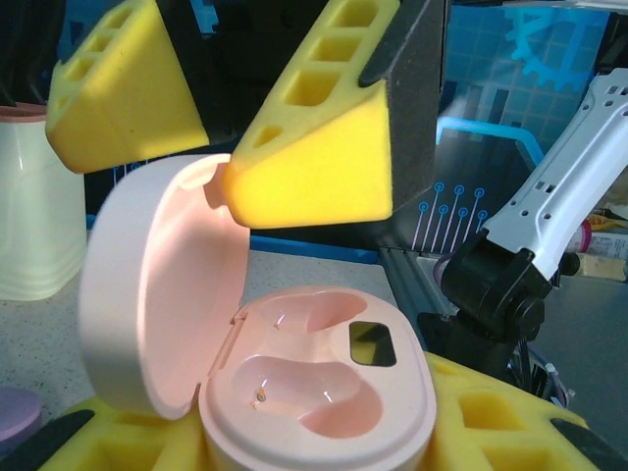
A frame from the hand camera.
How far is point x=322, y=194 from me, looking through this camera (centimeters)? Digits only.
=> 8.2
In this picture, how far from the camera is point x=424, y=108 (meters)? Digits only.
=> 0.090
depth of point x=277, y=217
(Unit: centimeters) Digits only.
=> 8.2
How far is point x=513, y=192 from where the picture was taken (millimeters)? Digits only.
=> 666
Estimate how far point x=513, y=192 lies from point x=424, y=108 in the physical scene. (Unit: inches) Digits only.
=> 26.1
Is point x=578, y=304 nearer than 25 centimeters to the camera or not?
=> Nope.
